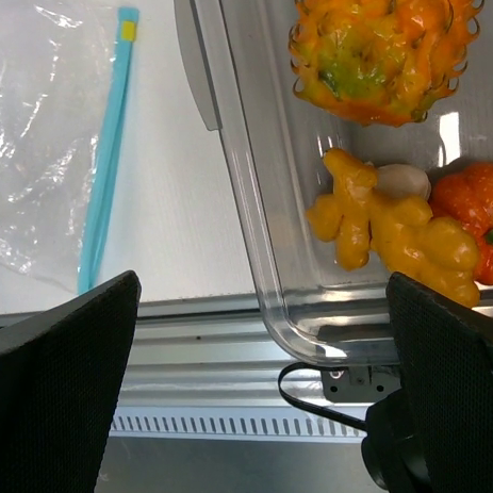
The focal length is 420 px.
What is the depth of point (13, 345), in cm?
8.3
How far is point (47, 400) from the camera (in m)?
0.089
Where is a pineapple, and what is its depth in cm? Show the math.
Pixel: (379, 51)
Edge pixels: (293, 56), (465, 56)
Size in pixels = 465 − 293 = 172 px
Actual size ≈ 9.3 cm
Depth = focal length × actual size ÷ size in pixels = 420 × 9.3 ÷ 172 = 22.7 cm
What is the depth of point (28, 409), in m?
0.082
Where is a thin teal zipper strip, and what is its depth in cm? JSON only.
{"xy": [98, 218], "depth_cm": 39.8}
